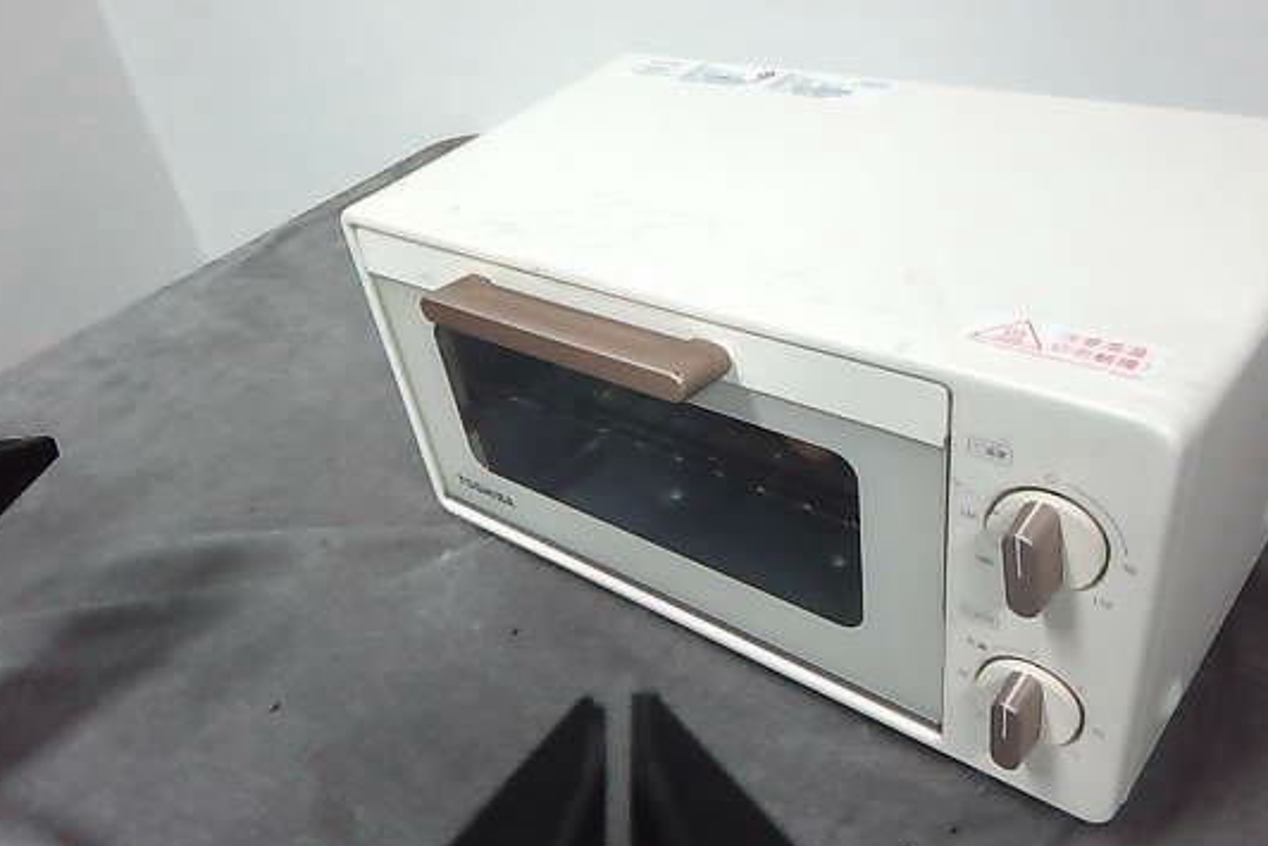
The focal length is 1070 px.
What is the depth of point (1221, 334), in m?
0.31
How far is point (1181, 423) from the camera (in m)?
0.28
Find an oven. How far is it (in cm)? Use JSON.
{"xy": [833, 382], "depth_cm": 35.0}
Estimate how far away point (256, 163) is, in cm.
131.4
